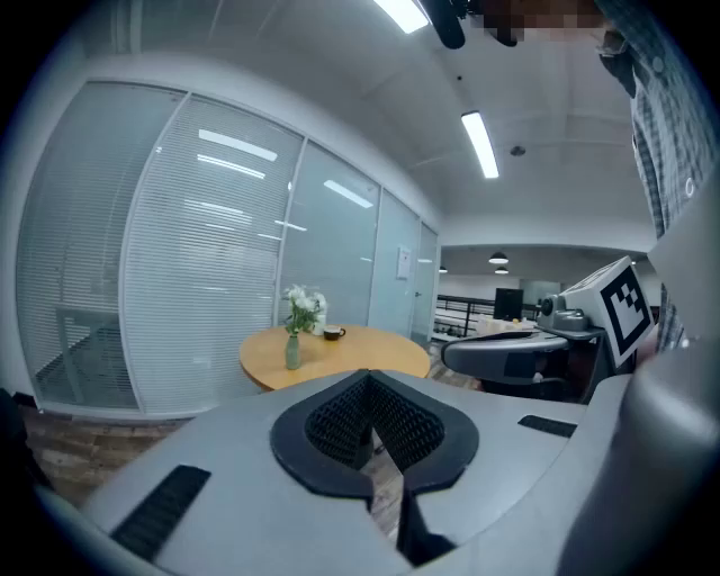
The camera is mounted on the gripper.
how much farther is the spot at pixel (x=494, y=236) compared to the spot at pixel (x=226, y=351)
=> Around 1.75 metres deeper.
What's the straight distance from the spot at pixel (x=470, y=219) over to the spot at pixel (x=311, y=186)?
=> They're about 3.18 metres apart.
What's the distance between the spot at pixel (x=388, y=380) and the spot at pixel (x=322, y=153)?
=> Just about 1.89 metres.
